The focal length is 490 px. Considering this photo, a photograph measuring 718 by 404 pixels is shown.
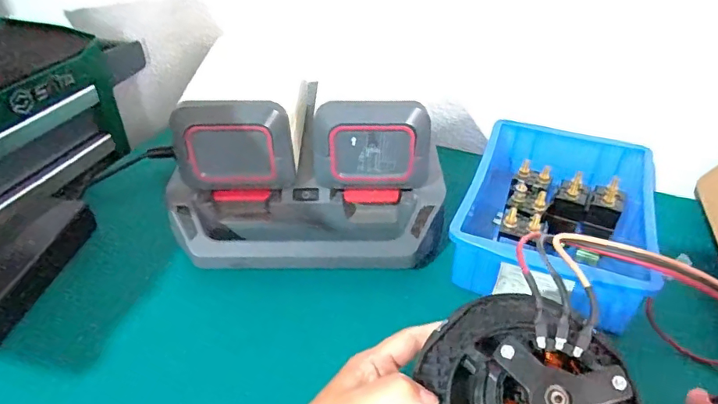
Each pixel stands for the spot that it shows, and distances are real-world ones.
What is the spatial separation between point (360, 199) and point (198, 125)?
16.9 centimetres

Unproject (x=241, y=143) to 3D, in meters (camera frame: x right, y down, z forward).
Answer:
(-0.111, -0.056, 0.460)

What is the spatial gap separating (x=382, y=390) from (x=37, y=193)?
1.923 ft

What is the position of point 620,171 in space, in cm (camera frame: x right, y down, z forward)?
(30.6, -3.6, 56.9)

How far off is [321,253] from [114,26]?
656 mm

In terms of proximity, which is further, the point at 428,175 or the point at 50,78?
the point at 50,78

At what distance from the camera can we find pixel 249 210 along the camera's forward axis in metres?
0.518

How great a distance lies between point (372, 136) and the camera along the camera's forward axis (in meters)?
0.450

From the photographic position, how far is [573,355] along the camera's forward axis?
0.236 m

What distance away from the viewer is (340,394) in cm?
28.1

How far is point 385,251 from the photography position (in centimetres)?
49.2

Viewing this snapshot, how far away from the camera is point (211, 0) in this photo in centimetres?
141.9

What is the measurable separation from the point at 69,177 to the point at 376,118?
1.586ft

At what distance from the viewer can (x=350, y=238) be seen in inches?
19.85

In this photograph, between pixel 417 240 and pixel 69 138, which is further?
pixel 69 138

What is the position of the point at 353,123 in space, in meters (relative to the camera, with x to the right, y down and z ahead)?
(-0.005, -0.072, 0.447)

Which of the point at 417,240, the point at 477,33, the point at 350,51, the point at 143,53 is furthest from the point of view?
the point at 350,51

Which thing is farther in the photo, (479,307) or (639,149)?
(639,149)

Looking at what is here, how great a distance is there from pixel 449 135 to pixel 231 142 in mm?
348

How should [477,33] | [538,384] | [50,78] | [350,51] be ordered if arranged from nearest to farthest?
[538,384], [50,78], [477,33], [350,51]

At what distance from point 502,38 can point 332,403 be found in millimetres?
1216

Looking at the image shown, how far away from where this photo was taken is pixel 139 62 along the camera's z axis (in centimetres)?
78.6

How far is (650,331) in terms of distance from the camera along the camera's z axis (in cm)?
42.3
